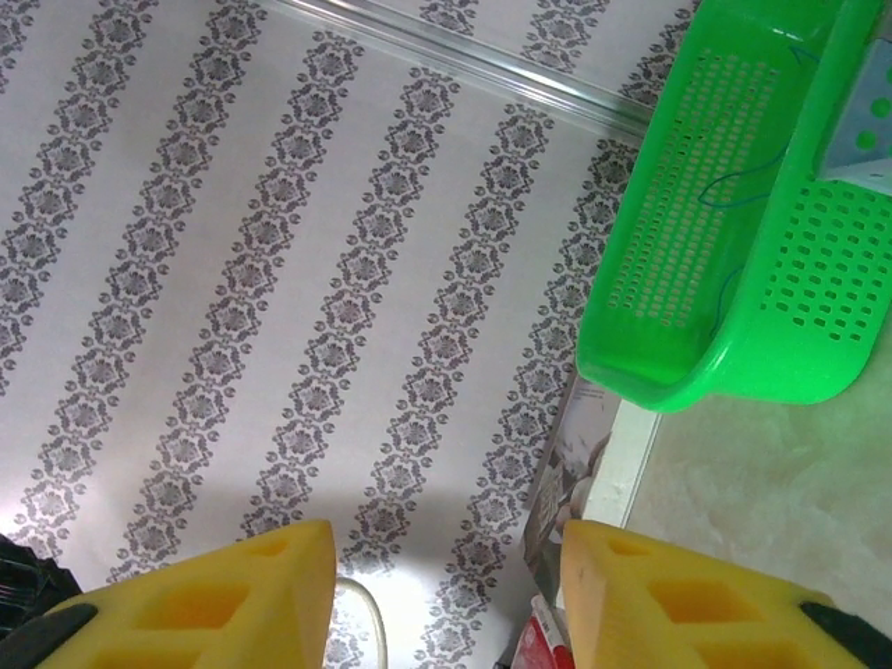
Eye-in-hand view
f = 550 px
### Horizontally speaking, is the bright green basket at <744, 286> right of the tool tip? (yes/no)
Yes

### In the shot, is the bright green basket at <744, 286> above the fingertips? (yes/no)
Yes.

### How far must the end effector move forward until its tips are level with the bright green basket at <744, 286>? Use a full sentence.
Moving straight along its axis, the tool tip reaches the level of the bright green basket at <744, 286> after 16.6 cm.

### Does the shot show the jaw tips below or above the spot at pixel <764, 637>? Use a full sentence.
The jaw tips appear above the spot at pixel <764, 637> in the shot.

